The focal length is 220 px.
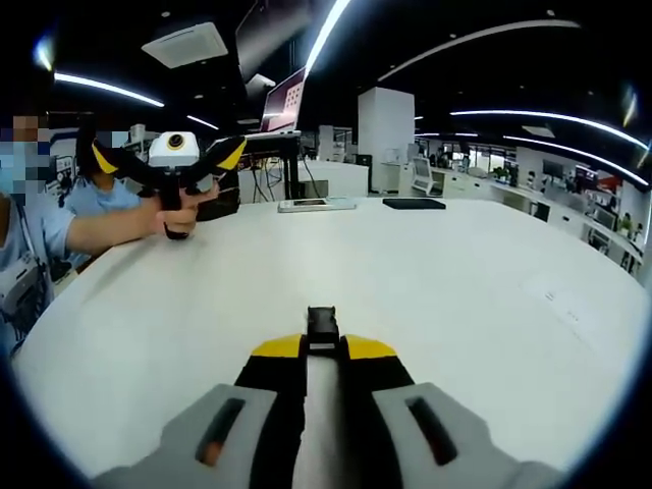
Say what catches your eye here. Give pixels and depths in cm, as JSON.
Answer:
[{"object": "laptop", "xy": [285, 102], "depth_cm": 63.8}, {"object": "tablet", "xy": [315, 205], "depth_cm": 43.4}, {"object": "white table", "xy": [459, 306], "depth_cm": 14.5}]

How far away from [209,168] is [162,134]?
0.129 metres

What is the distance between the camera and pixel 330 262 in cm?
22.3

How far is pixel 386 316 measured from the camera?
144 mm

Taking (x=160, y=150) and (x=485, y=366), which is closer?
(x=485, y=366)

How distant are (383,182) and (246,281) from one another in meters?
4.728

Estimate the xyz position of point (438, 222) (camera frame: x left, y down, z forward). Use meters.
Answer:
(-0.213, -0.037, 0.361)

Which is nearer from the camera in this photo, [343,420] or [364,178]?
[343,420]

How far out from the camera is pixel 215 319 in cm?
13.7

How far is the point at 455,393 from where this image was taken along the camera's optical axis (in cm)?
7.7

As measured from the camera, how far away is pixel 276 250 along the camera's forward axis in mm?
253

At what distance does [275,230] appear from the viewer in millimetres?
315

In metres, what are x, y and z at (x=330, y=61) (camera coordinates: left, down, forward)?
(-0.105, -3.444, 3.000)

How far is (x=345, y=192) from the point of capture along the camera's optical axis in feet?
6.551

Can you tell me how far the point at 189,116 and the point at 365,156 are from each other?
4.724 m

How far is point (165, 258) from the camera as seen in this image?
0.225 metres

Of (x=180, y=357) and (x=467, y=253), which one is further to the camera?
(x=467, y=253)

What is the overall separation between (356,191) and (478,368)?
6.581 ft
